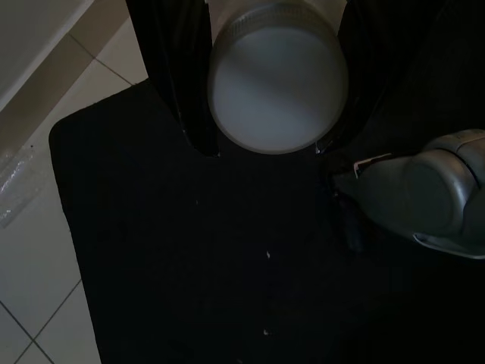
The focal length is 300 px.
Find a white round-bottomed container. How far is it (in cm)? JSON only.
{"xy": [278, 81], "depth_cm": 7.5}
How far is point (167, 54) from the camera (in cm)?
6.6
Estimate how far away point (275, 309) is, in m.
0.52
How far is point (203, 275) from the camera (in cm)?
54.4
